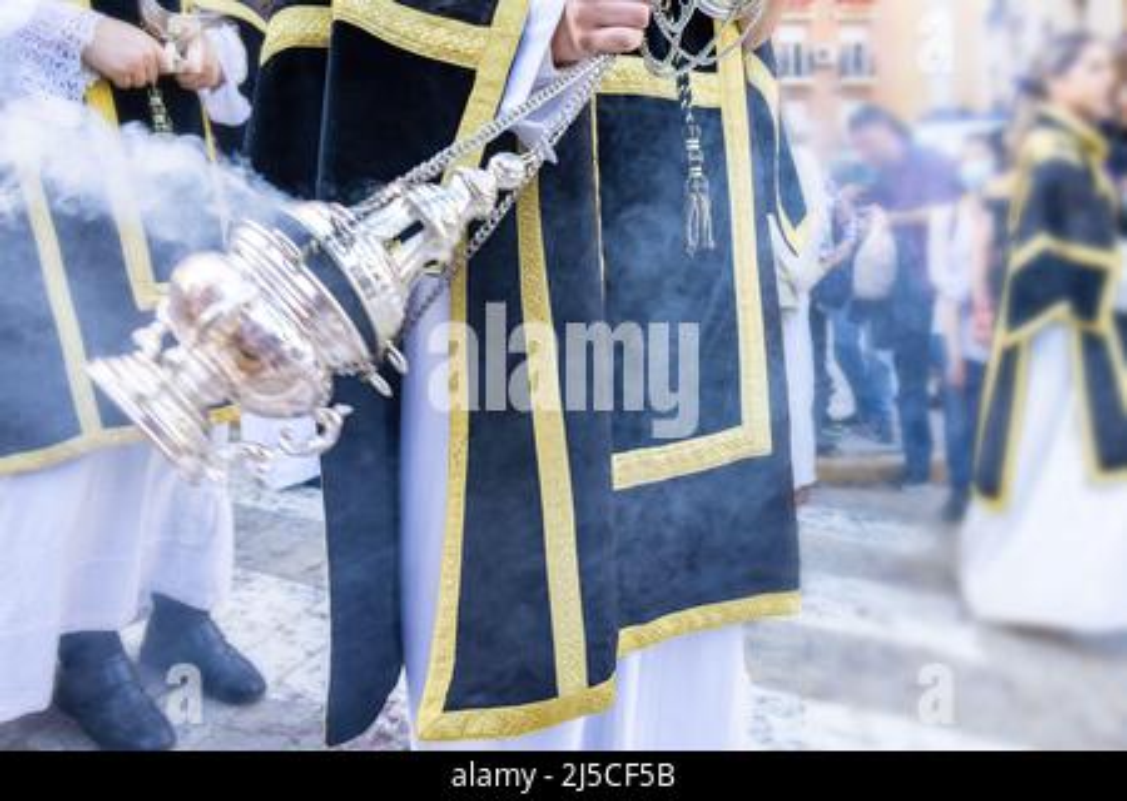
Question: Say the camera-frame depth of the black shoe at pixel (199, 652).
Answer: Roughly 262 centimeters.

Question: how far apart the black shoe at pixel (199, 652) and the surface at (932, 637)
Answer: About 125 centimeters.

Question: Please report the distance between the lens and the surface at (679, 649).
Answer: Its depth is about 246 centimeters.

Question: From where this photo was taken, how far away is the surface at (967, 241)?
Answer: Its depth is about 242 centimeters.

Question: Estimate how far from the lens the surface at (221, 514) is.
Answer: Looks like 269 centimeters.

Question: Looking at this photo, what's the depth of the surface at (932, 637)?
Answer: Approximately 264 centimeters.

